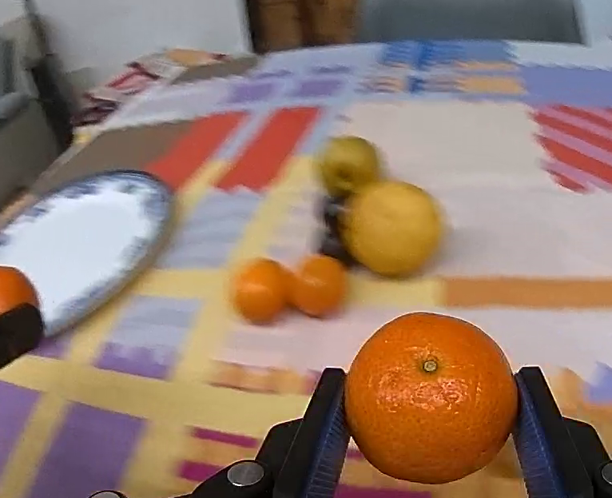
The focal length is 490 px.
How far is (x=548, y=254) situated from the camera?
26.6cm

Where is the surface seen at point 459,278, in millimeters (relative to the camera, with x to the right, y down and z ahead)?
(86, 17, 267)

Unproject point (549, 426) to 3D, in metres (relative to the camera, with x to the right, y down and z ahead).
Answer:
(0.043, 0.033, 0.078)

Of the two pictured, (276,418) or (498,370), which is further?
(276,418)

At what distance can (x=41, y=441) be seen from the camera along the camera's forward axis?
0.230 meters

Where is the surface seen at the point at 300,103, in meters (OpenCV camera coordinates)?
(-0.011, -0.160, 0.533)

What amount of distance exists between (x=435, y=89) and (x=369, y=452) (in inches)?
18.80

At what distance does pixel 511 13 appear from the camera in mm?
657

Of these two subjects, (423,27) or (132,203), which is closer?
(132,203)

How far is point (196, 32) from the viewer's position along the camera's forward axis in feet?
5.582

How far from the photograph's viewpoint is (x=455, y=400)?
0.301 ft

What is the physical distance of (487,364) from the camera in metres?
0.094

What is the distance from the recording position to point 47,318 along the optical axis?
0.970 feet

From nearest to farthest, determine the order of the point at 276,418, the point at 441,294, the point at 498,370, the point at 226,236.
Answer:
1. the point at 498,370
2. the point at 276,418
3. the point at 441,294
4. the point at 226,236

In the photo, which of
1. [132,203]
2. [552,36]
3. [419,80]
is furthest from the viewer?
[552,36]

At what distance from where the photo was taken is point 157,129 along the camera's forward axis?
55.6cm

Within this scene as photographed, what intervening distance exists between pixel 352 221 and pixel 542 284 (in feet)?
0.364

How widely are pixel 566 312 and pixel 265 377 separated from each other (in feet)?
0.516

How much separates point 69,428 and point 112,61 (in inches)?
77.37

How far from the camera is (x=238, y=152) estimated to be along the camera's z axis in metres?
0.455

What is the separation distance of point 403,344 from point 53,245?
14.55 inches

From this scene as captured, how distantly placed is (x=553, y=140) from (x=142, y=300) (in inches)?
13.62
